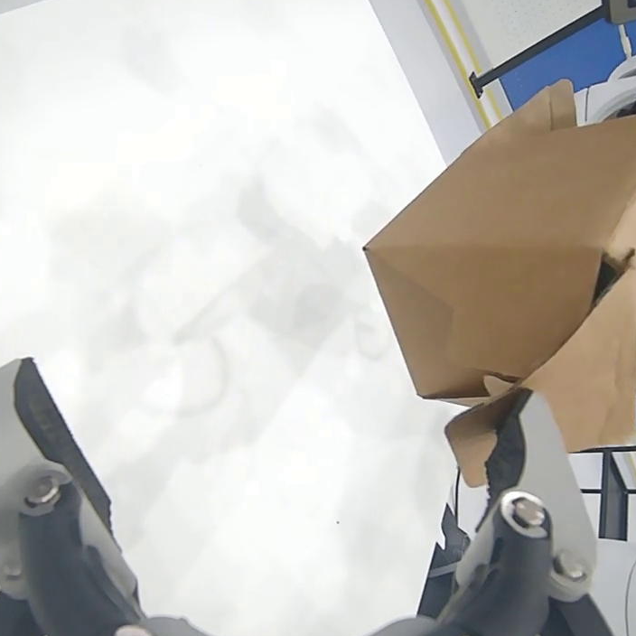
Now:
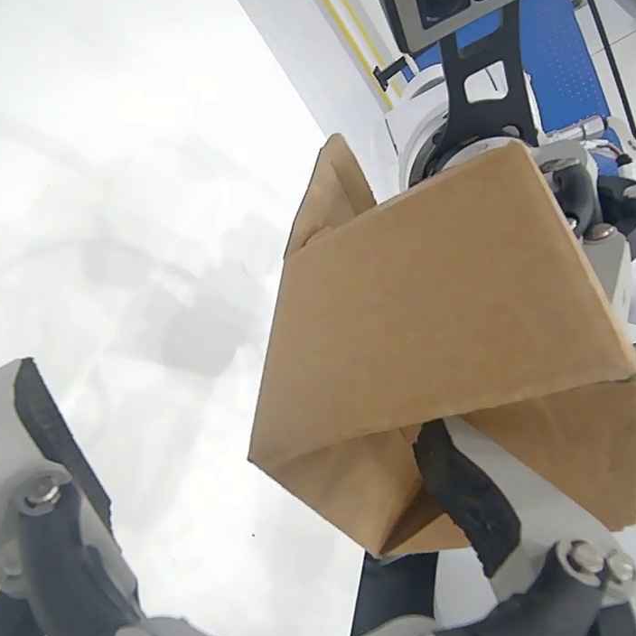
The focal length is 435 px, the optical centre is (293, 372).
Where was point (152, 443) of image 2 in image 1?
[259, 414]
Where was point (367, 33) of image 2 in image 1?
[466, 38]
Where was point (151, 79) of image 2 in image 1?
[287, 63]
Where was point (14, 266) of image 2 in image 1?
[160, 229]
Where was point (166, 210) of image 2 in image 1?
[290, 191]
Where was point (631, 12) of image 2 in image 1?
out of view
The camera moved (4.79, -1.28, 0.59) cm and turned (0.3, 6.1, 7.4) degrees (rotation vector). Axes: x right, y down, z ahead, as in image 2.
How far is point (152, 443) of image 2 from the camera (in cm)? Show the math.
Same point in image 1: (259, 414)
Lens distortion: small
Corrected for the turn = (259, 414) rotated by (-0.3, -6.1, -7.4) degrees = (218, 424)
Disparity in x = 218 − 152 = 66 px
Pixels from centre = 218 − 293 = -75 px
Depth = (focal length × move right − pixels from centre × move ahead) / disparity = (435 × 4.79 − (-75) × 0.59) / 66 = (2083.65 − (-44.25)) / 66 = 2127.9 / 66 = 32.2 cm
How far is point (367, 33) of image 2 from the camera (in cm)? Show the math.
Same point in image 1: (466, 38)
Lens distortion: too large to triangulate
Depth ≈ 260.5 cm
